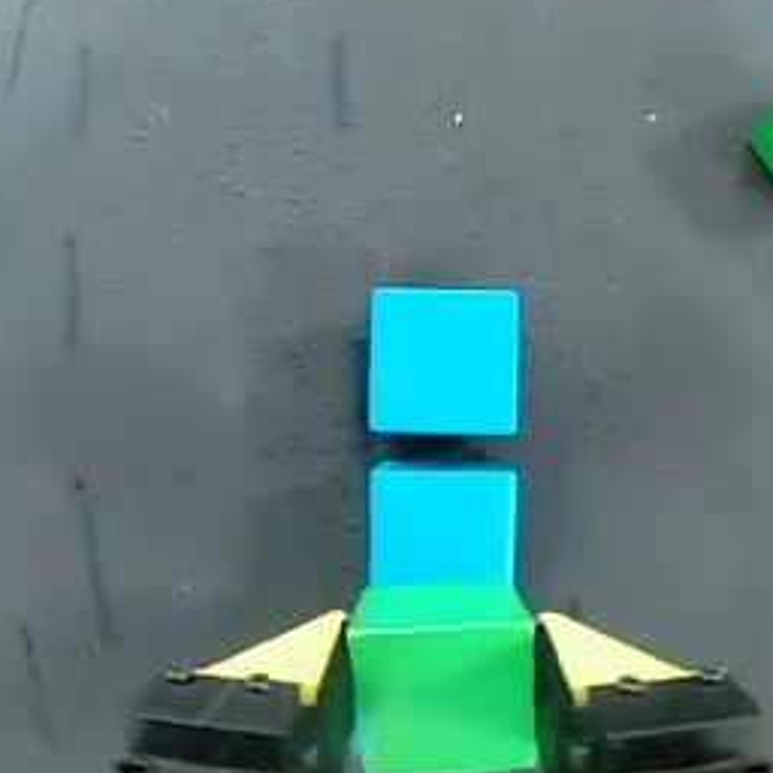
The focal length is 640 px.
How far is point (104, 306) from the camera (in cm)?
16.0
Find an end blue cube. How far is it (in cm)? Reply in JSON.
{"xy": [445, 360], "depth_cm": 12.8}
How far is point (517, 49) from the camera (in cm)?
16.3
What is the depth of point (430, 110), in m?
0.162
